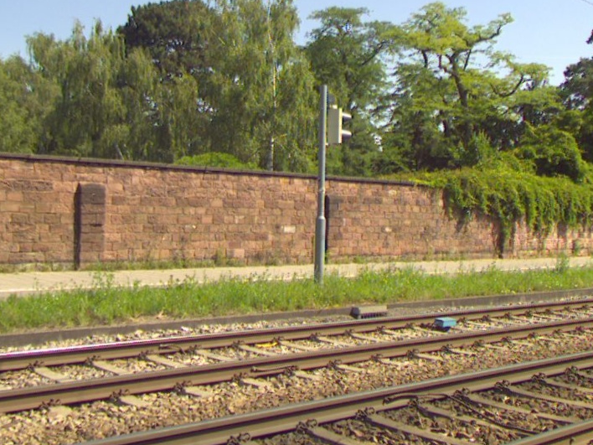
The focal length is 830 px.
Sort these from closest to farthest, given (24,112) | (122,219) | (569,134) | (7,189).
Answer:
(7,189)
(122,219)
(569,134)
(24,112)

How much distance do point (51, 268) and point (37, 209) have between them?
109cm

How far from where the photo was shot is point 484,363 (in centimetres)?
883

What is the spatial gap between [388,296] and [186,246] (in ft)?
19.0

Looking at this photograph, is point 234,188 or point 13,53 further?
point 13,53

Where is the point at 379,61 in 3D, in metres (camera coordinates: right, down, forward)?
(7.66, -14.69, 80.03)

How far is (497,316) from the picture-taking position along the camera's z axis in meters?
13.1

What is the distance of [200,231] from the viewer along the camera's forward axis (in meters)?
17.7

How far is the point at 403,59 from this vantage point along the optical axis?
55.1 metres

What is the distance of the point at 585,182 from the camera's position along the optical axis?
1190 inches

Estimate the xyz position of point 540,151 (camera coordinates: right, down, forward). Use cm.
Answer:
(866, -243, 3061)

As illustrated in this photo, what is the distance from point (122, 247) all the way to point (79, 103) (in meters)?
35.7

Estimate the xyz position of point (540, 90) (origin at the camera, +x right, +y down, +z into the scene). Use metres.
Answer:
(14.48, -7.61, 51.31)

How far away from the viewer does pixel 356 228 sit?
21.3 metres

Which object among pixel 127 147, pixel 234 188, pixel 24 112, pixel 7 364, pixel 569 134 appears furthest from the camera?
pixel 24 112

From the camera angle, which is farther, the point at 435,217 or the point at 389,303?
the point at 435,217

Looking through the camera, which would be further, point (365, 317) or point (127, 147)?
point (127, 147)

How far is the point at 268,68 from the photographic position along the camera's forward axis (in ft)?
136

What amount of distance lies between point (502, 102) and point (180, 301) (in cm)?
3834

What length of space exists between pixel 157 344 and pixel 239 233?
9.81 metres

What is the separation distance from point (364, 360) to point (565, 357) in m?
2.00

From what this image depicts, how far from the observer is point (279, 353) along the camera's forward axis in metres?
9.05

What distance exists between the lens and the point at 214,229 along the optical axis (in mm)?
18012
